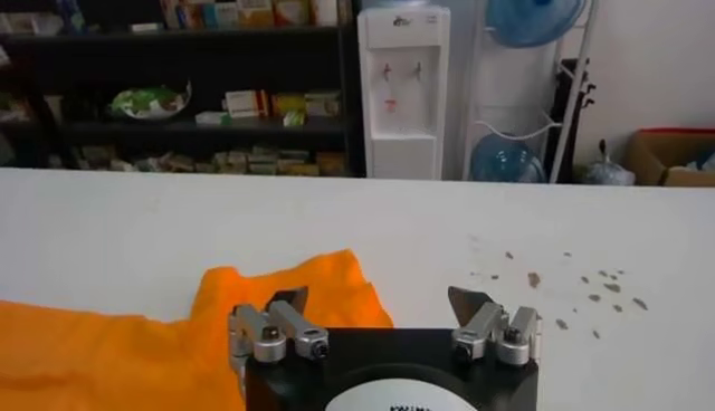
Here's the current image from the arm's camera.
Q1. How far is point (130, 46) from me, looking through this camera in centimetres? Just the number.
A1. 171

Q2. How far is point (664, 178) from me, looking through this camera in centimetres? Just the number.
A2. 142

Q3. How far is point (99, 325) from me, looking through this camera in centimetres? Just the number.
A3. 27

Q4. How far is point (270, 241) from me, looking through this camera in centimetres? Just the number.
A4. 35

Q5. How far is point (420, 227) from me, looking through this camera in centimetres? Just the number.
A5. 35

